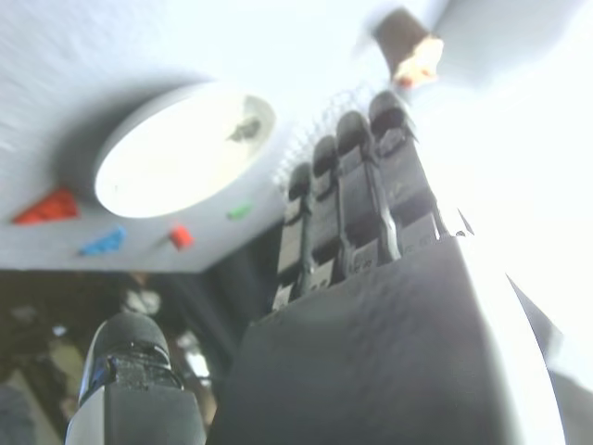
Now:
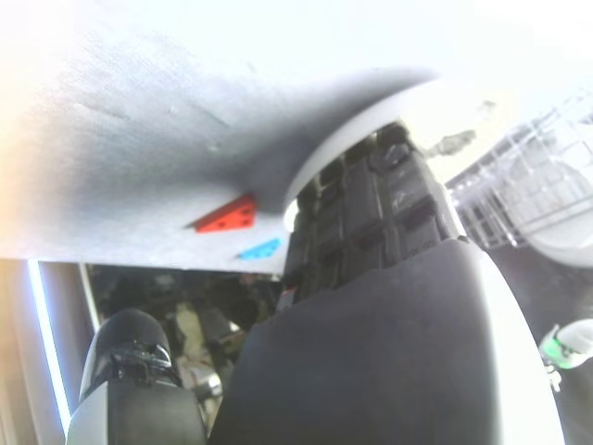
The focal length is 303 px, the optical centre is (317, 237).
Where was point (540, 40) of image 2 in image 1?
[275, 50]
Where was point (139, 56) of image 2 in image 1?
out of view
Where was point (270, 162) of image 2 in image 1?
[71, 151]
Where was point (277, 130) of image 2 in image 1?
[65, 123]
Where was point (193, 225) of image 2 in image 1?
[9, 217]
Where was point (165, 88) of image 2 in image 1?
out of view
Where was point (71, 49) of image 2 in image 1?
out of view
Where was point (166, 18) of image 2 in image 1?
out of view
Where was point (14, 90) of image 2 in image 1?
out of view
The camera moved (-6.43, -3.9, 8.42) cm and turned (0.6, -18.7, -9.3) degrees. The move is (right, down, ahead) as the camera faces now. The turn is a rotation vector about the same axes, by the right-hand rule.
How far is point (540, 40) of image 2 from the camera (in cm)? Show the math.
Same point in image 1: (275, 50)
Lens distortion: small
Corrected for the turn = (275, 50) rotated by (-0.6, 18.7, 9.3) degrees = (406, 54)
Parallax in x = 406 − 540 = -134 px
Pixels from centre = 406 − 317 = 89 px
Depth = (focal length × move right − pixels from centre × move ahead) ÷ parallax = (303 × (-6.43) − 89 × 8.42) ÷ (-134) = (-1948.29 − 749.38) ÷ (-134) = -2697.67 ÷ (-134) = 20.1 cm
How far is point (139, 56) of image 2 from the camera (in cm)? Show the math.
Same point in image 1: out of view, so can't triangulate
Depth ≈ 10.1 cm
